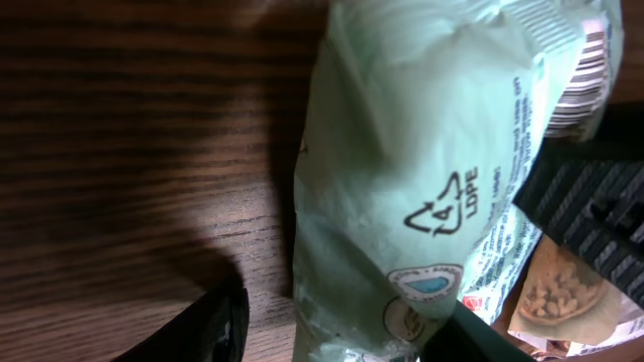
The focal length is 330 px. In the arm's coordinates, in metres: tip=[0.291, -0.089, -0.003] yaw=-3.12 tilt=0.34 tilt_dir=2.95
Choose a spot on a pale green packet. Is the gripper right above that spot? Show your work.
Pale green packet: pixel (441, 74)
Where the gripper would land: (319, 297)
Gap right in the picture ≈ 0.015 m
Gap up in the picture ≈ 0.065 m
Picture right, in the arm's axes = (cos(yaw), sin(yaw)) = (cos(-3.12), sin(-3.12)) = (-1.000, -0.022)
Picture up, in the arm's axes = (-sin(yaw), cos(yaw)) = (0.022, -1.000)
Move = gap right · picture right + gap up · picture up = 0.015 · (-1.000, -0.022) + 0.065 · (0.022, -1.000) = (-0.014, -0.065) m
Goal = tip + move = (0.291, -0.089) + (-0.014, -0.065) = (0.277, -0.154) m
Length of the move = √((-0.014)² + (-0.065)²) = 0.066 m
Lined up (within 0.02 m)? 0.066 ≥ 0.02, so no
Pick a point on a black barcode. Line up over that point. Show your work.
Black barcode: pixel (585, 94)
Where the gripper would land: (319, 297)
Gap right in the picture ≈ 0.063 m
Gap up in the picture ≈ 0.057 m
Picture right, in the arm's axes = (cos(yaw), sin(yaw)) = (cos(-3.12), sin(-3.12)) = (-1.000, -0.022)
Picture up, in the arm's axes = (-sin(yaw), cos(yaw)) = (0.022, -1.000)
Move = gap right · picture right + gap up · picture up = 0.063 · (-1.000, -0.022) + 0.057 · (0.022, -1.000) = (-0.062, -0.058) m
Goal = tip + move = (0.291, -0.089) + (-0.062, -0.058) = (0.229, -0.147) m
Length of the move = √((-0.062)² + (-0.058)²) = 0.085 m
Lined up before moving (within 0.02 m)? 0.085 ≥ 0.02, so no
